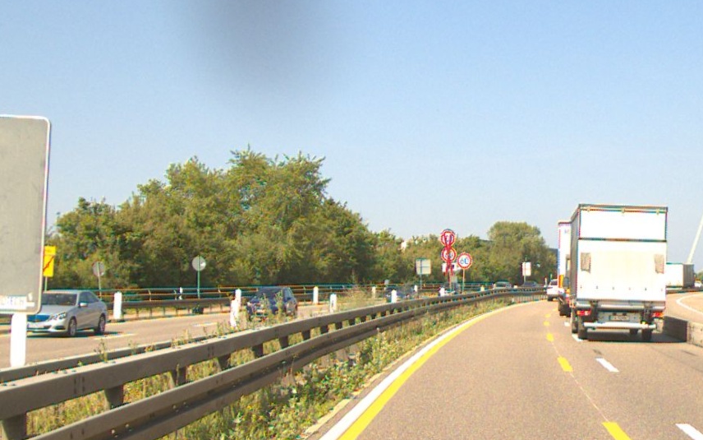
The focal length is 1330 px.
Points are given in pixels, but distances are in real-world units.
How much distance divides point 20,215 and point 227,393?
2282 millimetres

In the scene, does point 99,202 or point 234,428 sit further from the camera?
point 99,202

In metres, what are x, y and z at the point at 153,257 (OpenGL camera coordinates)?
(-11.41, -2.14, -78.75)

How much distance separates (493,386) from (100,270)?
2091 inches

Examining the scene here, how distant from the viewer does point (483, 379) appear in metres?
20.1

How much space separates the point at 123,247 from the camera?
256ft

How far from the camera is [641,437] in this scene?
12.7 metres

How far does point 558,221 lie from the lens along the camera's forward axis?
56.6 m

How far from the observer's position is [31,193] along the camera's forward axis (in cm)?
1169

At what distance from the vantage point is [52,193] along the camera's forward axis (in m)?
11.7

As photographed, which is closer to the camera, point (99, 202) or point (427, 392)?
point (427, 392)

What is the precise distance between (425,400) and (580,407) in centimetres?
198

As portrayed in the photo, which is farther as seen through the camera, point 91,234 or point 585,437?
point 91,234

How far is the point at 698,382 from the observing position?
19.9 metres

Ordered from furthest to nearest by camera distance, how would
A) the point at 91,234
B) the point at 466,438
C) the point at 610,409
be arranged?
1. the point at 91,234
2. the point at 610,409
3. the point at 466,438

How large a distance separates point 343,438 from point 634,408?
188 inches

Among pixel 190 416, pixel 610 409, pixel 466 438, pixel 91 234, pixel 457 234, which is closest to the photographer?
pixel 190 416

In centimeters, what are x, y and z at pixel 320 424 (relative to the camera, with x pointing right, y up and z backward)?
(-32, -202, -1383)

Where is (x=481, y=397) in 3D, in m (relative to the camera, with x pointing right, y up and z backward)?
(1.69, -2.20, -17.15)

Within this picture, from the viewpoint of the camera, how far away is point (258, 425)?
11733 mm

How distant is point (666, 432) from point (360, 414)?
3.52 meters

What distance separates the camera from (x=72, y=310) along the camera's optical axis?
45.4 metres

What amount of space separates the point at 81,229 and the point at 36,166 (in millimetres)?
67443
